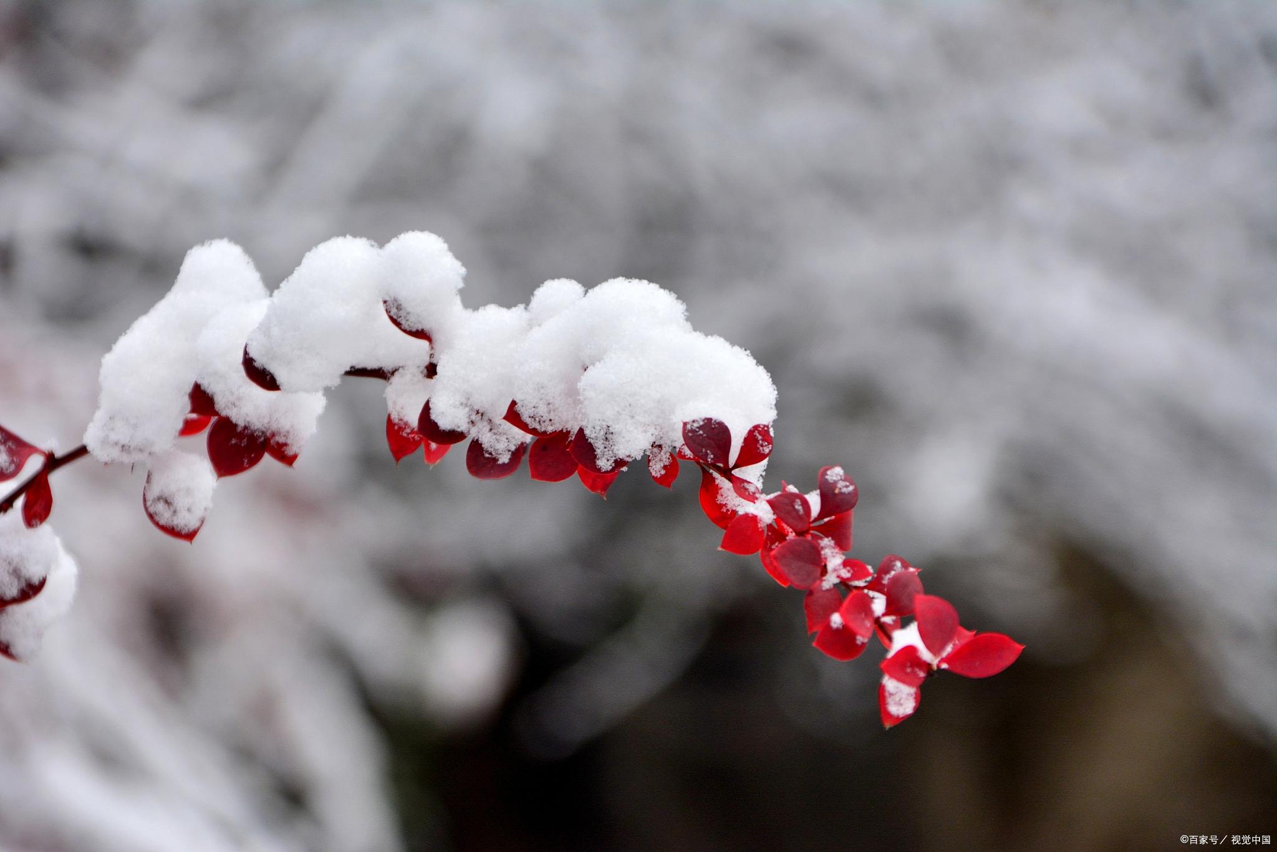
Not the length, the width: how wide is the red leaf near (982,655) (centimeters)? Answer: Approximately 0.8 cm
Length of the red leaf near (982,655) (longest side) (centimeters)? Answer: Approximately 1.6 cm
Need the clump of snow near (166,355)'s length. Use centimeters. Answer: Approximately 5.4 cm
